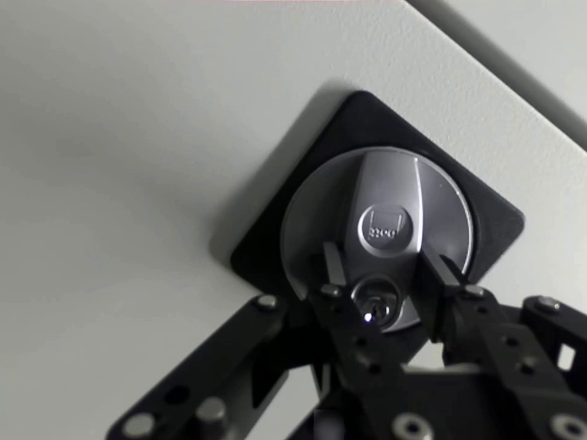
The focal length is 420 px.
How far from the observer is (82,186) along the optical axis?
0.166 metres

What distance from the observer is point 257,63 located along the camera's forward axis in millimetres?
157

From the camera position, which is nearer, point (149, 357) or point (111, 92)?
point (111, 92)

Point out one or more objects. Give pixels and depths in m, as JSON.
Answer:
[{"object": "keyed lock", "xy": [376, 302], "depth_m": 0.163}, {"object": "square black plate", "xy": [365, 119], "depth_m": 0.158}, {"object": "round grey turn handle", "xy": [389, 183], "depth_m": 0.159}]

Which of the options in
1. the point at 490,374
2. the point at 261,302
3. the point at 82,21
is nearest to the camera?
the point at 490,374

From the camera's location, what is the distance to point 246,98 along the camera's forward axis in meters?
0.160

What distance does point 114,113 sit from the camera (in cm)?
16.0

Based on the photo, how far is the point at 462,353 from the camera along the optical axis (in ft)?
0.372

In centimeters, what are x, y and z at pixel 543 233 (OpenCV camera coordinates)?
(10.4, 0.5, 17.3)

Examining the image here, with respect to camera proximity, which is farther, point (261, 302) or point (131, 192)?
point (131, 192)

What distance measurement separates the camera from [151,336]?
183 mm

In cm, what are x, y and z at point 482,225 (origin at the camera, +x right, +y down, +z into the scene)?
(7.5, 0.2, 16.6)

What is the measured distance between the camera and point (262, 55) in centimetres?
15.7

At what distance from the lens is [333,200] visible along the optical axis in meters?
0.164

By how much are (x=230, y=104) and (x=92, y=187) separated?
6.4cm

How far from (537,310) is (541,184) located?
0.232ft

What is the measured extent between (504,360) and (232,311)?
116mm
